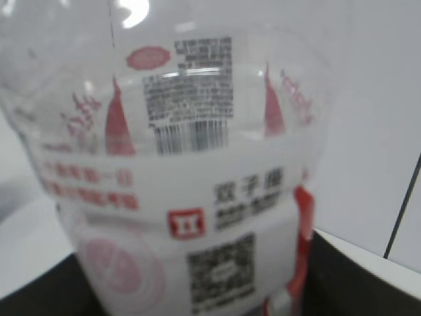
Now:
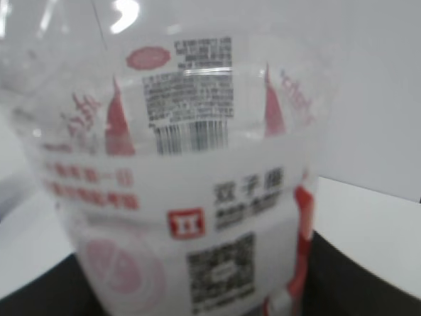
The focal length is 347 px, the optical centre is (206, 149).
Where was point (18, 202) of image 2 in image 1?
[17, 207]
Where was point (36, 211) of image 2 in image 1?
[35, 217]
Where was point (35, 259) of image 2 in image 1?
[34, 265]
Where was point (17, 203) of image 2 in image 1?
[17, 207]
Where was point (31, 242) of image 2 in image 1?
[30, 248]
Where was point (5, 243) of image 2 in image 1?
[4, 246]
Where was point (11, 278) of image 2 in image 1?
[9, 280]
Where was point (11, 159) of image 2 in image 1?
[11, 162]
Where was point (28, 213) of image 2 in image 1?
[27, 219]
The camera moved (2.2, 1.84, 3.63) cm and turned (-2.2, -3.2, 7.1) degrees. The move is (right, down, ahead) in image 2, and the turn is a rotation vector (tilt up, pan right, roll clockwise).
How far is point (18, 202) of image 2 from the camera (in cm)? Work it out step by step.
Same point in image 1: (17, 207)
Lens distortion: small
With the camera's turn undone = (17, 207) rotated by (2.2, 3.2, -7.1) degrees = (50, 213)
Disparity in x = 50 - 18 = 32 px
Pixels from centre = 50 - 206 = -156 px
Depth = (focal length * move right - pixels from centre * move ahead) / disparity = (347 * 2.2 - (-156) * 3.63) / 32 = (763.4 - (-566.28)) / 32 = 1329.68 / 32 = 41.6 cm
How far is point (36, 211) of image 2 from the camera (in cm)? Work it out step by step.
Same point in image 1: (35, 217)
Lens distortion: small
With the camera's turn undone = (35, 217) rotated by (2.2, 3.2, -7.1) degrees = (68, 221)
Disparity in x = 68 - 36 = 32 px
Pixels from centre = 68 - 206 = -138 px
Depth = (focal length * move right - pixels from centre * move ahead) / disparity = (347 * 2.2 - (-138) * 3.63) / 32 = (763.4 - (-500.94)) / 32 = 1264.34 / 32 = 39.5 cm
